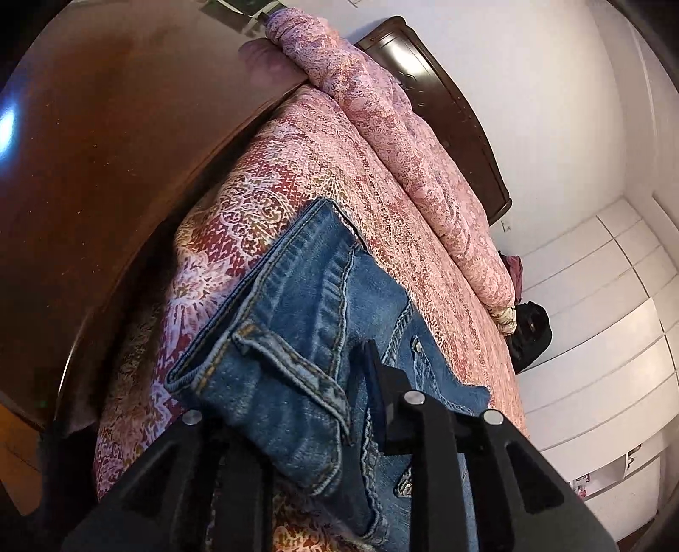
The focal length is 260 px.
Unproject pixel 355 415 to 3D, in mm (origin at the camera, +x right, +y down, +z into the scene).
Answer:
(6, 49, 91)

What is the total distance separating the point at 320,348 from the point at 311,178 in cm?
15.5

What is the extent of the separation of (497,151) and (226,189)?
235.9cm

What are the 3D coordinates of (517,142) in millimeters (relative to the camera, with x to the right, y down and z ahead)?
(1529, -1228, 1600)

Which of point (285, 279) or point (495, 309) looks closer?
point (285, 279)

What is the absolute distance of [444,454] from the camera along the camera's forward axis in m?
0.05

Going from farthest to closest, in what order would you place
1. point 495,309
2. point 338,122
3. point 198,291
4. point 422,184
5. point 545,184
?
point 545,184 > point 495,309 > point 422,184 > point 338,122 > point 198,291

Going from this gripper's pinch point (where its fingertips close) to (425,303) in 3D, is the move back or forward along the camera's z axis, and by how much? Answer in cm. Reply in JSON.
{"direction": "forward", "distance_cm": 16.1}

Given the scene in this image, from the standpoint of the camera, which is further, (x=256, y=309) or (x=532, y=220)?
(x=532, y=220)

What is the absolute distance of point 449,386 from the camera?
0.20 m

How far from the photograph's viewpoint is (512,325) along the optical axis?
4.321 ft

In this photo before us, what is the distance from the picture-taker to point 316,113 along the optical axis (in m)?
0.31

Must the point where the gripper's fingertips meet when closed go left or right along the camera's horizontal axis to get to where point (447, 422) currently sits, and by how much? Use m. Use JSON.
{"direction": "right", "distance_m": 0.031}

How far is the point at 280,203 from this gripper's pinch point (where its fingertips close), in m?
0.09

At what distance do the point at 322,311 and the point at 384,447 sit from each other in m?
0.06

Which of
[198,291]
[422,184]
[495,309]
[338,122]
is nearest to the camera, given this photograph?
[198,291]

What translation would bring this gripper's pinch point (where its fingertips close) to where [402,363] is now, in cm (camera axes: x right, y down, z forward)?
(3.6, 0.9, 1.1)

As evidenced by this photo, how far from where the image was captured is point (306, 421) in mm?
68

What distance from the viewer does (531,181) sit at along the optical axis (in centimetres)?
188.0

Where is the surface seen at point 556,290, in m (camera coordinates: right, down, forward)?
(2.483, 0.047, 2.221)

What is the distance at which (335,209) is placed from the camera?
165 mm

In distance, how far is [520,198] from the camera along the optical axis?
6.694ft

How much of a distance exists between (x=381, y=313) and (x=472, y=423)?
0.08 m

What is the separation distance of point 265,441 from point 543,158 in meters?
2.79

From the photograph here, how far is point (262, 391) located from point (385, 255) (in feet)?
0.65

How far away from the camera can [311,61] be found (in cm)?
43.8

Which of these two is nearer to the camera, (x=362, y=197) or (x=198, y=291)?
(x=198, y=291)
